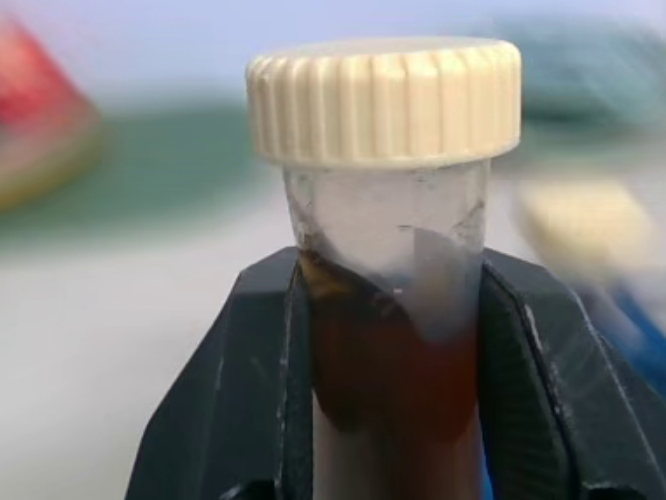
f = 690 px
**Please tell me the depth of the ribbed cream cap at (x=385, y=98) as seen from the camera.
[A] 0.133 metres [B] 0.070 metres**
[B]

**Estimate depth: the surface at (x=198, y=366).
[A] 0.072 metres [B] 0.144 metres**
[A]

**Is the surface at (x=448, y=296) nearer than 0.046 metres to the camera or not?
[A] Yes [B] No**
[B]

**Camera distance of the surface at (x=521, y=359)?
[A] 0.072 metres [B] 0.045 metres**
[A]

